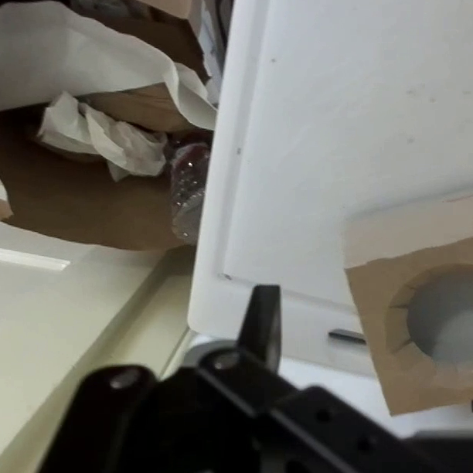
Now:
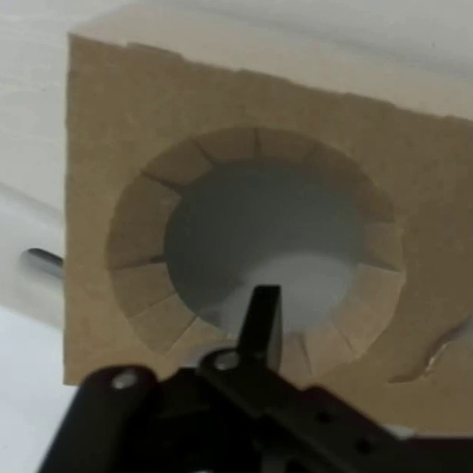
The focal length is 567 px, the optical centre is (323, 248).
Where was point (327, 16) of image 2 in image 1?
[472, 166]
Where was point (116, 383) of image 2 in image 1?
on the gripper
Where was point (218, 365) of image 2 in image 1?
on the gripper
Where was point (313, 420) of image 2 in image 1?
on the gripper
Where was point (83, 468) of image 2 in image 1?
on the gripper
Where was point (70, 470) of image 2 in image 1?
on the gripper
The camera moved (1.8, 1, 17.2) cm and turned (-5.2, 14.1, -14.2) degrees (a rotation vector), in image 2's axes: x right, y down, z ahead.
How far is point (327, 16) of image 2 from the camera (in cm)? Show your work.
In image 1: (472, 166)
Lens distortion: small
Corrected for the turn = (472, 166) rotated by (5.2, -14.1, 14.2) degrees = (353, 138)
Shift in y = 138 - 16 = 122 px
Pixels from centre = 138 - 248 = -110 px
Depth = (focal length × move down - pixels from centre × move ahead) / shift = (567 × 1 - (-110) × 17.2) / 122 = (567 - (-1892)) / 122 = 2459 / 122 = 20.2 cm
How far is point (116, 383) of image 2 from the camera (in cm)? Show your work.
In image 1: it moves with the camera, so can't triangulate
Estimated depth ≈ 10.5 cm
